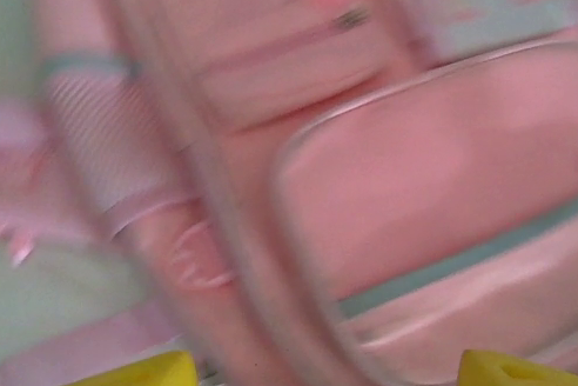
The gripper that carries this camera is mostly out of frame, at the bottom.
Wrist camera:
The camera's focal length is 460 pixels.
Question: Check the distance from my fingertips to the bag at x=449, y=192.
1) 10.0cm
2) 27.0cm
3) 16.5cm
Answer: 3

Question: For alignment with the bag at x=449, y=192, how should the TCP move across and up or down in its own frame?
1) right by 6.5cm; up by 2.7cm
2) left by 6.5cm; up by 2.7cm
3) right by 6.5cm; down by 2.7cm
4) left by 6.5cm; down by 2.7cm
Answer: 3

